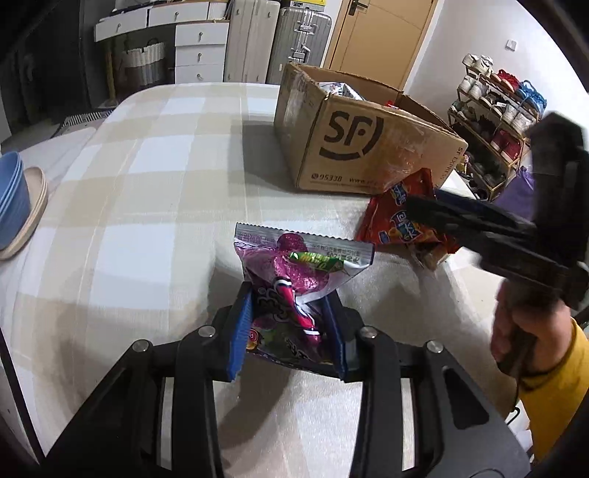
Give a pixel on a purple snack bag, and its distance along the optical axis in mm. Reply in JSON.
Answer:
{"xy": [294, 265], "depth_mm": 106}

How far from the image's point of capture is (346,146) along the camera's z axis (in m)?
0.209

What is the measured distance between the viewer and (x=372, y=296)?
0.639 ft

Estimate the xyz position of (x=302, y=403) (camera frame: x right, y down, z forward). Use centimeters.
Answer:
(1.0, 12.8, 13.1)

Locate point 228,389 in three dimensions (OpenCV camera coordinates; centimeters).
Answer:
(-4.3, 11.4, 12.7)

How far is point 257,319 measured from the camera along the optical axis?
107 millimetres

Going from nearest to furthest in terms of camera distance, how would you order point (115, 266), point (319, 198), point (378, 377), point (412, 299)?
point (378, 377) < point (115, 266) < point (412, 299) < point (319, 198)

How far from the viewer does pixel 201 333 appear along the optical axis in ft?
0.240

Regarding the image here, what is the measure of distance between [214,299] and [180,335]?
42mm

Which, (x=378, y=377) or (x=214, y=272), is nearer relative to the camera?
(x=378, y=377)

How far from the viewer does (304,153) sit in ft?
0.703

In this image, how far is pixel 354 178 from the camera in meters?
0.246

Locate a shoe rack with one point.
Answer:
(493, 110)

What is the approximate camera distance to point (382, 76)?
6.793ft

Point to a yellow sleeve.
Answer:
(557, 392)

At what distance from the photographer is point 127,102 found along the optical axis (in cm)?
35.3

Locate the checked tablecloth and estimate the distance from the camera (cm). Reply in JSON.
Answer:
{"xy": [147, 184], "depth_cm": 22.3}

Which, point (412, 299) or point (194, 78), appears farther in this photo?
point (194, 78)

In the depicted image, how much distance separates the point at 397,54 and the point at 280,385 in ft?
10.047

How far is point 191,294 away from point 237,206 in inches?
4.08

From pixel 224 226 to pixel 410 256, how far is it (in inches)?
8.13
